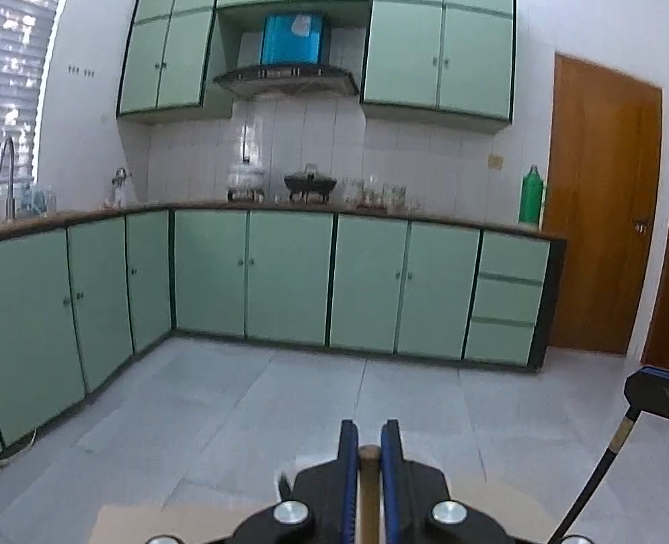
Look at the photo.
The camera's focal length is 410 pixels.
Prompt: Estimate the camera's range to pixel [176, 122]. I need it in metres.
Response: 2.690 m

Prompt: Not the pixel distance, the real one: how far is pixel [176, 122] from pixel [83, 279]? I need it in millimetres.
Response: 1628 mm

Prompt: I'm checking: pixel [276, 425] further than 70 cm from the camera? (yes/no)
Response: yes

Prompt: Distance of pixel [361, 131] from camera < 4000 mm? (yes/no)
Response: yes

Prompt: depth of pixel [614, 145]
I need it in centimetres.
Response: 226.8 cm

